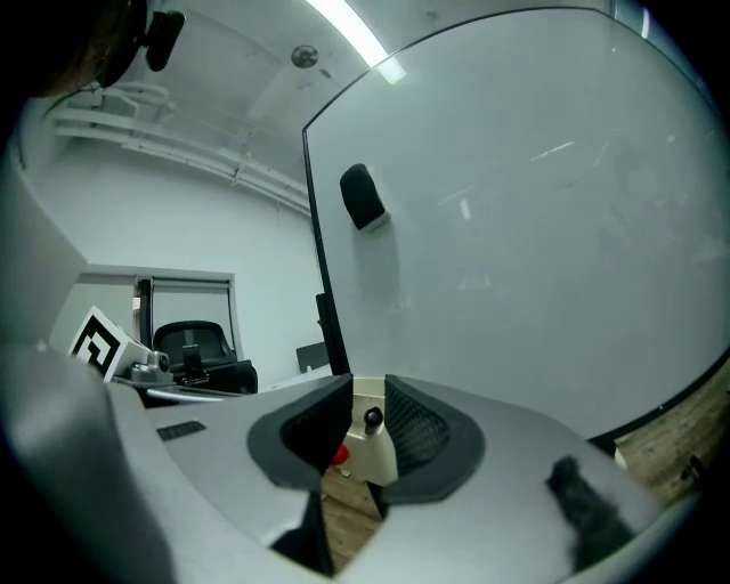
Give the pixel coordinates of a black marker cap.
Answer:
[371, 420]

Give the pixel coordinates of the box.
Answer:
(386, 453)

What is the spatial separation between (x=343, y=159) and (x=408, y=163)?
162 mm

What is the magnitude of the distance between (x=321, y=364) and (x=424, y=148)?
1873mm

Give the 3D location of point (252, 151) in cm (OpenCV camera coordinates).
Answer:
(-146.4, -179.2, 157.8)

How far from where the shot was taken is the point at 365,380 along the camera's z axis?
26.9 cm

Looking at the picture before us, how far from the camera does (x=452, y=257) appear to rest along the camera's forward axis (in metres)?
0.196

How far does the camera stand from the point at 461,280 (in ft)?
0.624

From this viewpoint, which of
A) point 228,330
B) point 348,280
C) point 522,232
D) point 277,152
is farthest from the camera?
point 277,152

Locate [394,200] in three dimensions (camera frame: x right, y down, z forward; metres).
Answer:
(0.040, -0.139, 0.241)

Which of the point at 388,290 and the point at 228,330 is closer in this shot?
the point at 388,290

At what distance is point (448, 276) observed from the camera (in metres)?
0.199

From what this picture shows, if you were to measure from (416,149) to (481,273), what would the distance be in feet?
0.683

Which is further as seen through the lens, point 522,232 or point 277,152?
point 277,152

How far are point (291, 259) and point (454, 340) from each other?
2147mm

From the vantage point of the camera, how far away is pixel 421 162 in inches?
8.38

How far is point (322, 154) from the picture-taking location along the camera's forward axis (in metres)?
0.354

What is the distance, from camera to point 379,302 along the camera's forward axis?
259mm

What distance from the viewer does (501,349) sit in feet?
0.531
